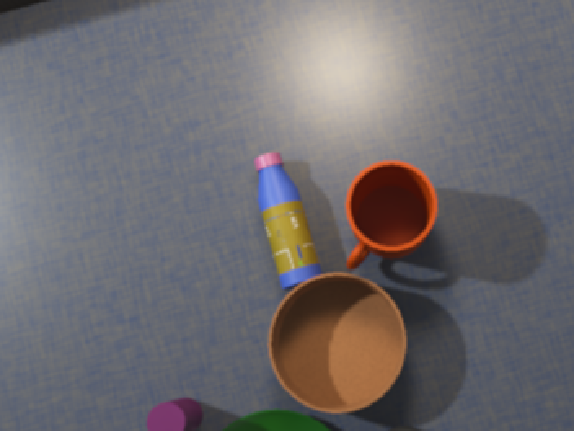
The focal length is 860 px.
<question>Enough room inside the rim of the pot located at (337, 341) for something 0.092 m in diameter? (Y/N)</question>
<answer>Y</answer>
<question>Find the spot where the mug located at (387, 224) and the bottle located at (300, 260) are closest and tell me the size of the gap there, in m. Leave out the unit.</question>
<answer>0.033</answer>
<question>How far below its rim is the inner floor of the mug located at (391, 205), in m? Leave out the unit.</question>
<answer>0.104</answer>
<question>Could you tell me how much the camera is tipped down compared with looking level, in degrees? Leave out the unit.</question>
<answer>79</answer>
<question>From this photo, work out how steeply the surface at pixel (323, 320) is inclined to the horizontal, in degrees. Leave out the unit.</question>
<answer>0</answer>
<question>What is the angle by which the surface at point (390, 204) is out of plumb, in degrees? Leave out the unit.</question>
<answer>90</answer>
